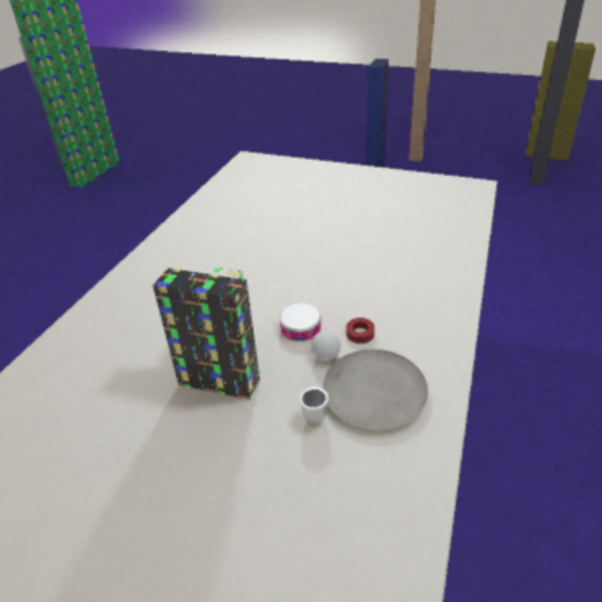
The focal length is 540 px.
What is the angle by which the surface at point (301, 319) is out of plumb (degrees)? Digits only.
89
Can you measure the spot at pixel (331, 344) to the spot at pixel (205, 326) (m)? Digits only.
0.246
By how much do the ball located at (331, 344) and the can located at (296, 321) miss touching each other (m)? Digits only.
0.027
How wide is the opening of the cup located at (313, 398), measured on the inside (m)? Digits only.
0.041
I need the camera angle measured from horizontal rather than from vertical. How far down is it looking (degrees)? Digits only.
39
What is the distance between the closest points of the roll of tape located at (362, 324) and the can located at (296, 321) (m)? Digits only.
0.052
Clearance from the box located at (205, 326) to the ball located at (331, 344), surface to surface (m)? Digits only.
0.108
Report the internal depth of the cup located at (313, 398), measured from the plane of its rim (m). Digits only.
0.050
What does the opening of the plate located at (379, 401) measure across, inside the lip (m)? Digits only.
0.185
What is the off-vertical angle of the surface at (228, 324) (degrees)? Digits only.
0
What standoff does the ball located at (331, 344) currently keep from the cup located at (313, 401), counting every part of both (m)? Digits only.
0.101
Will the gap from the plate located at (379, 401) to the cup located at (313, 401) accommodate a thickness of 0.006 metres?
Yep
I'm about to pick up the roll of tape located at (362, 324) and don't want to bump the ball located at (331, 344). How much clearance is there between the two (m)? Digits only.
0.035
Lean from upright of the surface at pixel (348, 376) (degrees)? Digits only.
89
